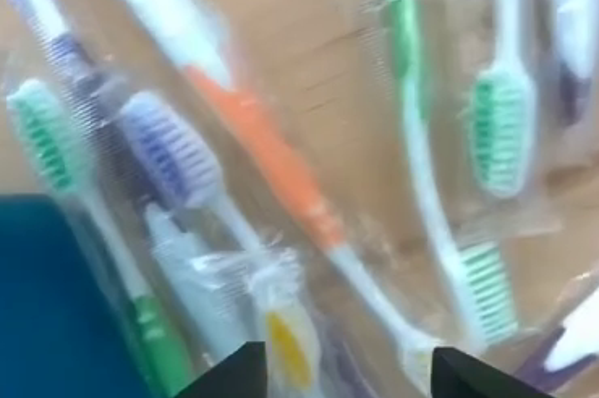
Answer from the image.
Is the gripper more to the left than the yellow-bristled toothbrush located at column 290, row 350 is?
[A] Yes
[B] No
B
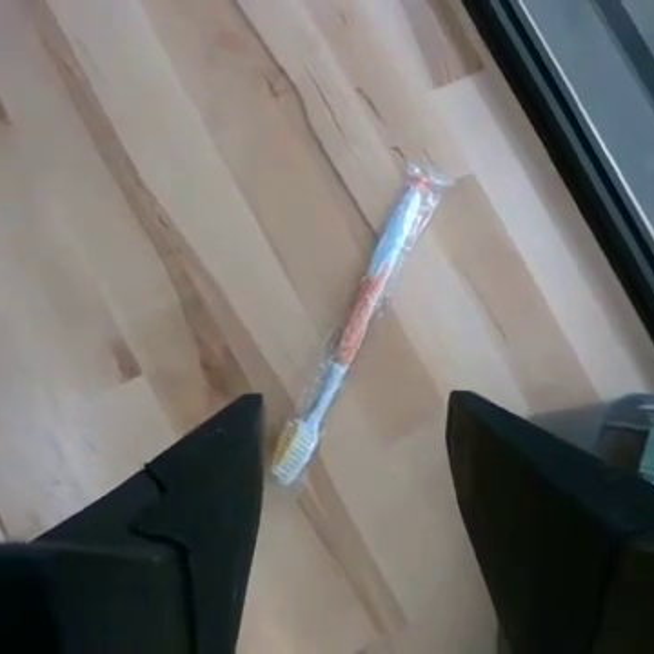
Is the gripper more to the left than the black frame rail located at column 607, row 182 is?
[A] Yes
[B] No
A
